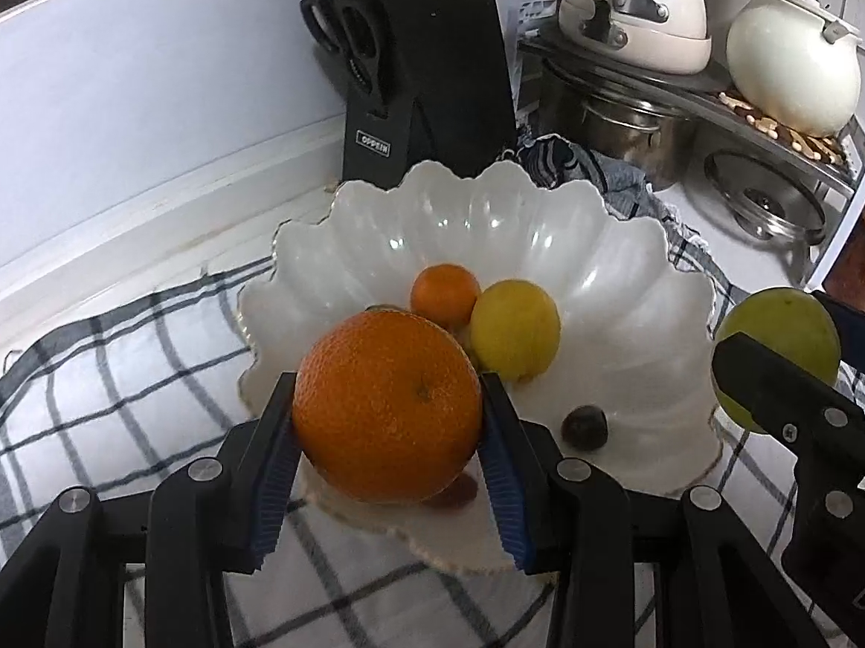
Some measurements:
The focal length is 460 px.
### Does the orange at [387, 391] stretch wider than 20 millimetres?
Yes.

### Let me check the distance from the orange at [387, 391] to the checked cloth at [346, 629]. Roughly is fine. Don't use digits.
One hundred seventy-three millimetres.

